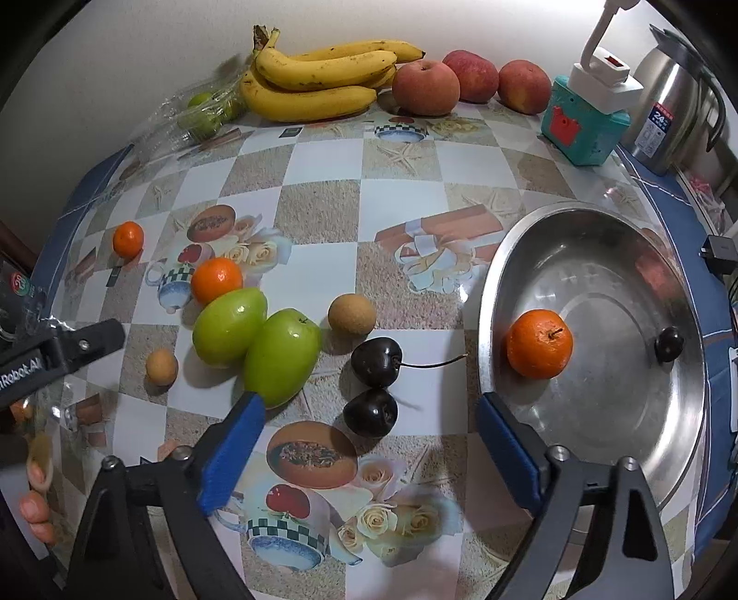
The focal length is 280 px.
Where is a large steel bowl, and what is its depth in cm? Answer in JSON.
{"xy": [572, 259], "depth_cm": 17.0}
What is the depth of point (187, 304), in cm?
18.5
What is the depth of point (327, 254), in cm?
18.7
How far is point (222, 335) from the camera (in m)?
0.137
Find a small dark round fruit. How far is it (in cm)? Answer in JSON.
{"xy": [370, 415], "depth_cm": 13.1}
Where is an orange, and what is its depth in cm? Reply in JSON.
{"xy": [539, 342], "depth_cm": 12.5}
